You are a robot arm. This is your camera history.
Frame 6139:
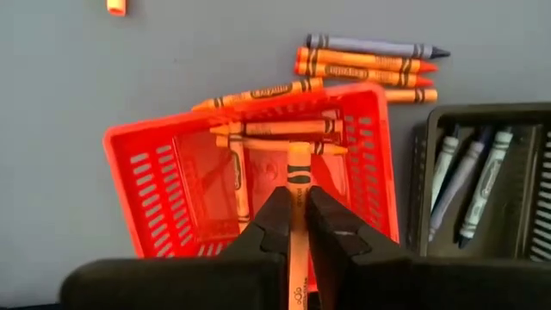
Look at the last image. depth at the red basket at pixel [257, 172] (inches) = 8.0
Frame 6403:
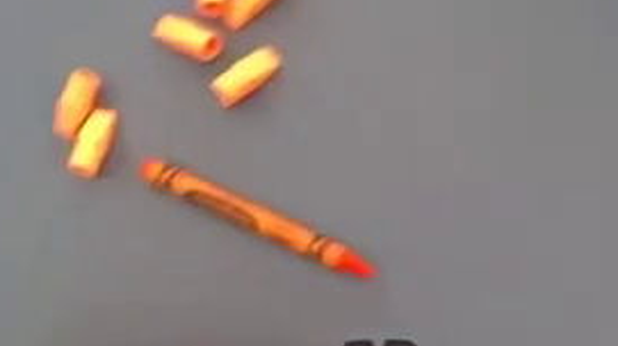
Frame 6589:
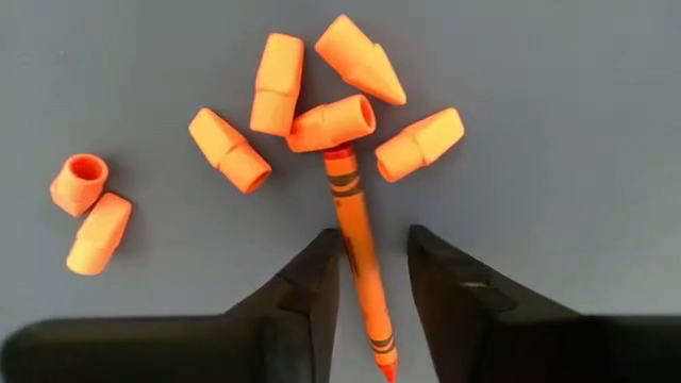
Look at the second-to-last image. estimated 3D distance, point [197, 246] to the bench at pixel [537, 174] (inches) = 4.8
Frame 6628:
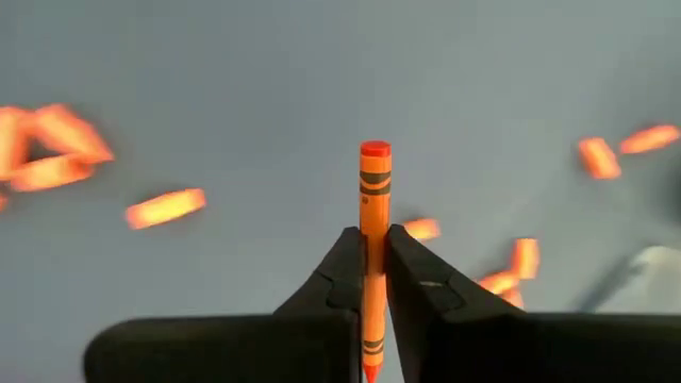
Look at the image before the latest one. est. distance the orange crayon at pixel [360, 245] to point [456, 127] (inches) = 1.6
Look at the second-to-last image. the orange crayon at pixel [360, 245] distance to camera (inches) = 3.9
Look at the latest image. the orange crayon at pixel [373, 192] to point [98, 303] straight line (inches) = 5.6
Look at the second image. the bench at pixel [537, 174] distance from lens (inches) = 10.2
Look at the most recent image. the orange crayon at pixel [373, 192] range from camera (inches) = 3.8
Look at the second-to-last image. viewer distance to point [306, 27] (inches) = 3.2
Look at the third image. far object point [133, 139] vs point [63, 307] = point [63, 307]
